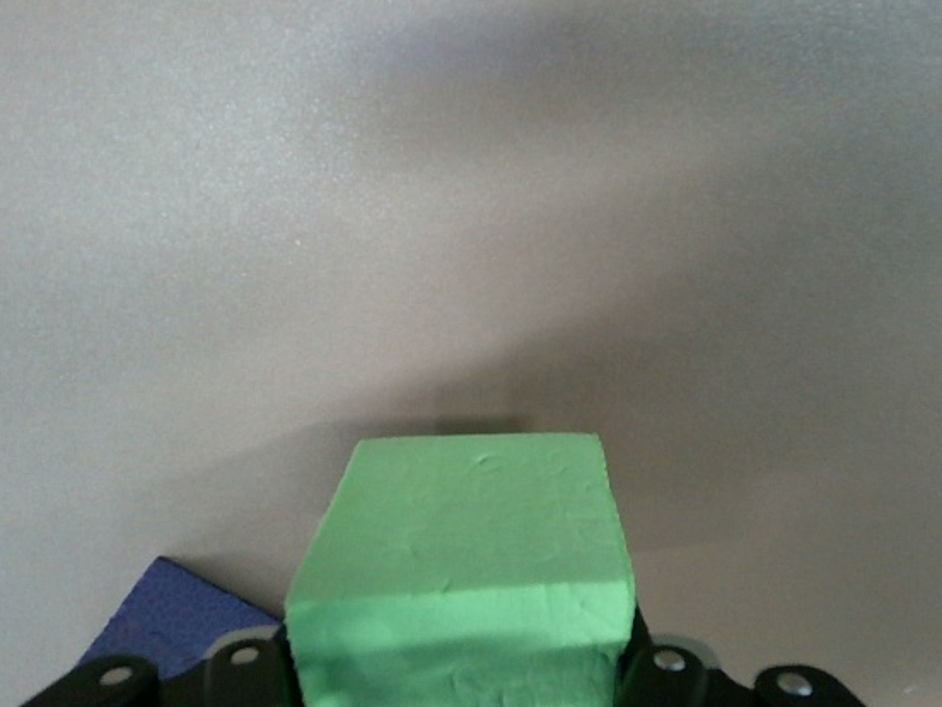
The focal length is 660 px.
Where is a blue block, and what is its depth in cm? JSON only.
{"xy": [174, 613], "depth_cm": 19.7}
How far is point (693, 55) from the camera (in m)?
0.161
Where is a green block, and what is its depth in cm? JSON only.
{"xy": [463, 596], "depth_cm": 11.0}
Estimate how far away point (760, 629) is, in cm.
22.6
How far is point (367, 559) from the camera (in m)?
0.119
